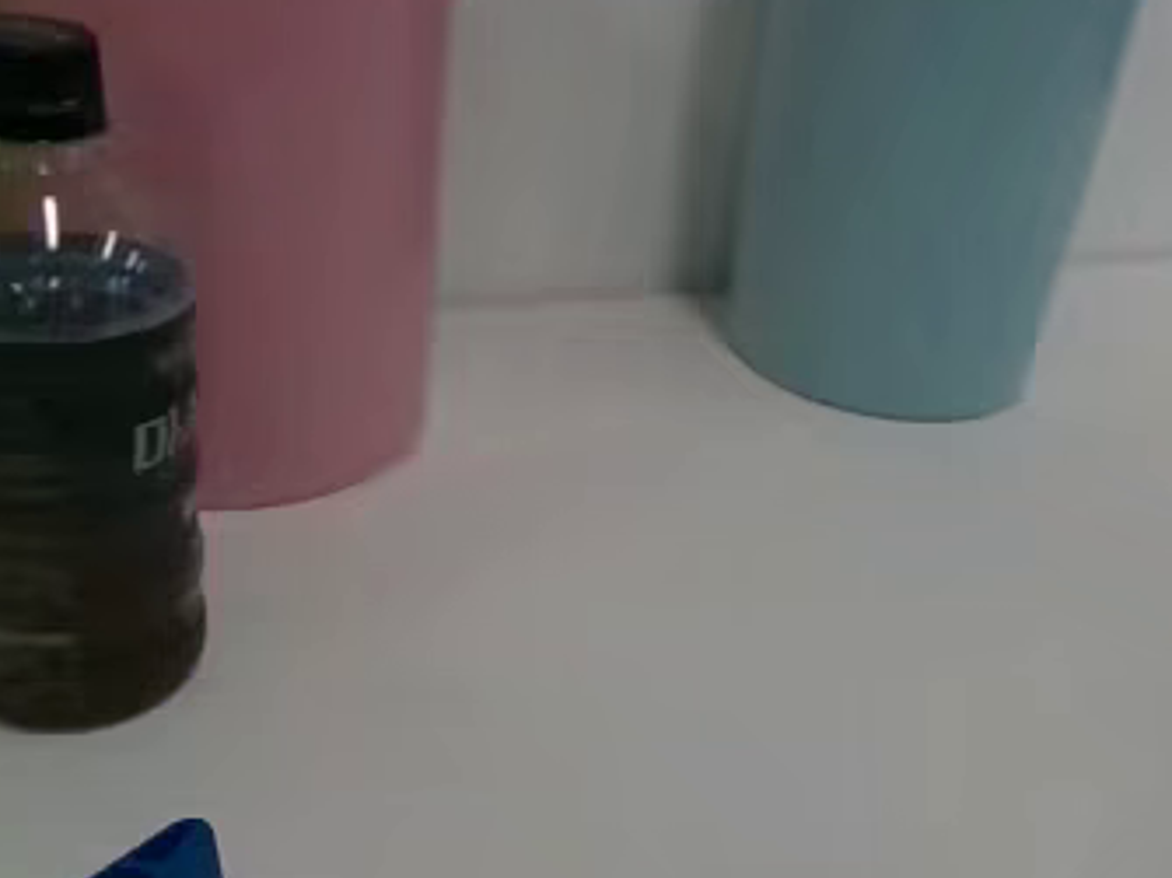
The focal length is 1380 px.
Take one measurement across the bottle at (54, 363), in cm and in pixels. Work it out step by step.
Real span ≈ 18.5 cm
Edges: (41, 17), (69, 730)
Apparent span = √((69 - 41)² + (730 - 17)²) = 714 px
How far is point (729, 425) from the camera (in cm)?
60.1
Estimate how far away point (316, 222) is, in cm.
44.4
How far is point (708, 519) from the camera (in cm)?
52.7
